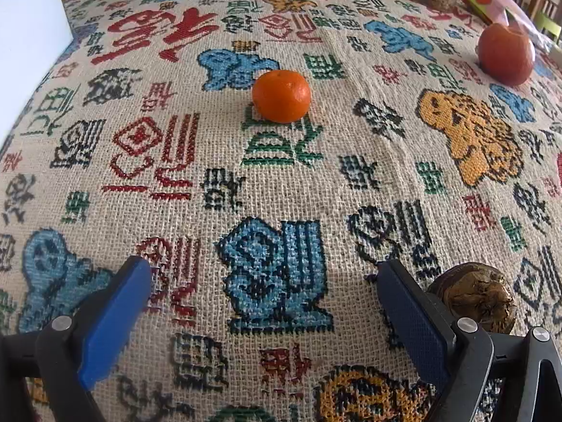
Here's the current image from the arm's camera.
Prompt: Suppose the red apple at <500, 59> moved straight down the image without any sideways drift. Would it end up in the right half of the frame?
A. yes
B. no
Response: A. yes

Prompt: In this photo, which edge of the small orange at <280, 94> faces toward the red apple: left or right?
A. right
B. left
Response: A. right

